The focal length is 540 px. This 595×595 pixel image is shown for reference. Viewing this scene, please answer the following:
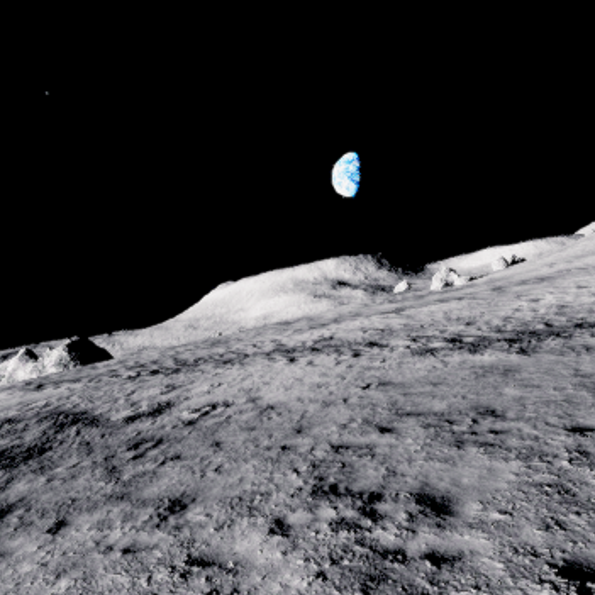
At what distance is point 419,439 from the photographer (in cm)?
967

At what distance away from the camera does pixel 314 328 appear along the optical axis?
56.6m

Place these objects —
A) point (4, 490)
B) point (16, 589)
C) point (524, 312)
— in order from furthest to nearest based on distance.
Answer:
1. point (524, 312)
2. point (4, 490)
3. point (16, 589)

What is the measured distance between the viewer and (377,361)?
2140cm

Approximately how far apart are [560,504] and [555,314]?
2074 cm

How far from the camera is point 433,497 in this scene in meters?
7.05

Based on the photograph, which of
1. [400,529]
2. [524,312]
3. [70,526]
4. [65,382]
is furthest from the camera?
[65,382]

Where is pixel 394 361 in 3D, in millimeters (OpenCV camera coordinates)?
(3655, 2329, 20409)

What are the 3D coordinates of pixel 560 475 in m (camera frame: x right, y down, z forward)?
(3.29, 2.19, 6.85)

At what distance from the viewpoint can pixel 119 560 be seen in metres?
7.27

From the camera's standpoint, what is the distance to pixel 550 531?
5562 millimetres

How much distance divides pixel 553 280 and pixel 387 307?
1091 inches

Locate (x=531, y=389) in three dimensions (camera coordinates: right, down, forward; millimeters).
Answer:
(5045, 1926, 11661)

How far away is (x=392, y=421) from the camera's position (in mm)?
11418

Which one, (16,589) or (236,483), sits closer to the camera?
(16,589)

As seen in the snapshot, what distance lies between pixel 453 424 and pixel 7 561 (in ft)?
24.0

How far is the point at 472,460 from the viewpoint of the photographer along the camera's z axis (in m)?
8.08

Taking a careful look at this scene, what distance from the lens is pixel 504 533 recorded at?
18.8 ft

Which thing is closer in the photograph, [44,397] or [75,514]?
[75,514]

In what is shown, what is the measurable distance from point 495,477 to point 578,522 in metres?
1.68

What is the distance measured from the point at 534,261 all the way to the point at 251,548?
76.1 m

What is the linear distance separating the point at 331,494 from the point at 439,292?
70.6 meters

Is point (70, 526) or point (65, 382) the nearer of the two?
point (70, 526)
